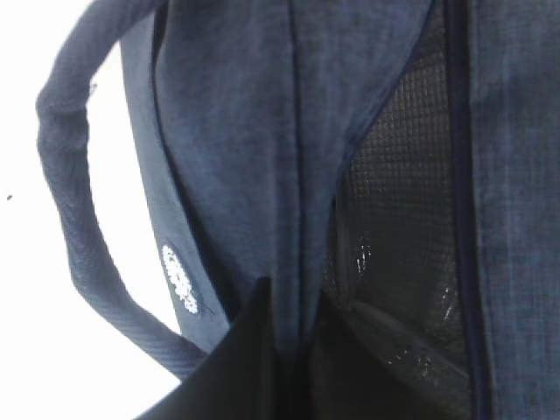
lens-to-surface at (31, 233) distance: 28 cm
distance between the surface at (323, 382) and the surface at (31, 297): 28 cm
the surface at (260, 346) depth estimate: 8 cm
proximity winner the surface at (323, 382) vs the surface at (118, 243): the surface at (323, 382)
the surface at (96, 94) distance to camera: 28 cm
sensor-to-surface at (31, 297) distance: 29 cm
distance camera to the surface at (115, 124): 28 cm
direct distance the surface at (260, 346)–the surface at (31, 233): 25 cm
